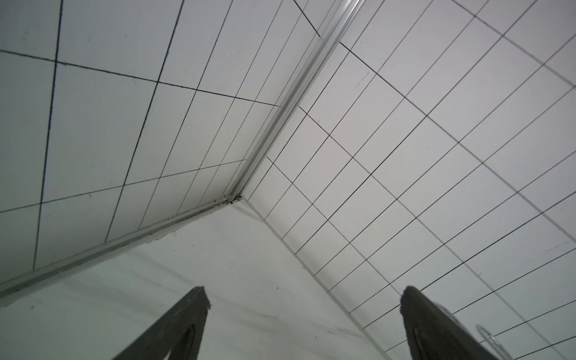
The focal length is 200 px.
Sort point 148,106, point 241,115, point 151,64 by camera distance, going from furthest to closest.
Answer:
point 241,115
point 148,106
point 151,64

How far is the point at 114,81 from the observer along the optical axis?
0.687ft

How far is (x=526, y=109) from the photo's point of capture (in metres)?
0.384

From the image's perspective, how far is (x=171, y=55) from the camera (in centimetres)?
24.0

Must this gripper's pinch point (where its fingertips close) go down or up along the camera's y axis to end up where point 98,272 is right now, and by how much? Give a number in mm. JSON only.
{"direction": "down", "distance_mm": 79}

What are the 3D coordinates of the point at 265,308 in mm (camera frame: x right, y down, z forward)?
(-58, 247, 412)

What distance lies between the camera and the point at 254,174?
2.076 ft

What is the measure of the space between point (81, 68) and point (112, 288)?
27.5cm

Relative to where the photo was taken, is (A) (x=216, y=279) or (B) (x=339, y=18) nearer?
(A) (x=216, y=279)

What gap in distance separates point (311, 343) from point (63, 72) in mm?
534

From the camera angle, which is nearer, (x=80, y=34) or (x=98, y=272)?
(x=80, y=34)

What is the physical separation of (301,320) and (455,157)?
47.4 cm

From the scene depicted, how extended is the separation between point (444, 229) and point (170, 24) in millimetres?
603

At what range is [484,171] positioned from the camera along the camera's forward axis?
1.387 ft

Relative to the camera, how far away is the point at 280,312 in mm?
427

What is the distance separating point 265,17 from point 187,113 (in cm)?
18.6

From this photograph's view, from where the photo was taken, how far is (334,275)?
58.7 centimetres

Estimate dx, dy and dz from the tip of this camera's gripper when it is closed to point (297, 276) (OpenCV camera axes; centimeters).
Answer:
(1.1, 19.4, 44.8)

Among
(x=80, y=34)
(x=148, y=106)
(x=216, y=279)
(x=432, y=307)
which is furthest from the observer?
(x=216, y=279)

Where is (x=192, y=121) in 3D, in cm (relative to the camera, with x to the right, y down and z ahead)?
(-16.9, -9.0, 33.6)

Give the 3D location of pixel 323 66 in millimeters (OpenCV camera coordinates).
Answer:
(77, -266, 509)

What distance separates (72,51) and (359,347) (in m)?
0.686

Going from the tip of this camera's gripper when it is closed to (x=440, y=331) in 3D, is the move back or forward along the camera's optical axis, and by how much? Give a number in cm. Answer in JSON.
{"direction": "back", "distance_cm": 2.8}

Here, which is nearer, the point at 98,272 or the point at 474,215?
the point at 98,272

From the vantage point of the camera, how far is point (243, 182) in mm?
632

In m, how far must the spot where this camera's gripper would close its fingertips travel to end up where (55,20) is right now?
0.252

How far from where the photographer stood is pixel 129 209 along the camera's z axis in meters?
0.343
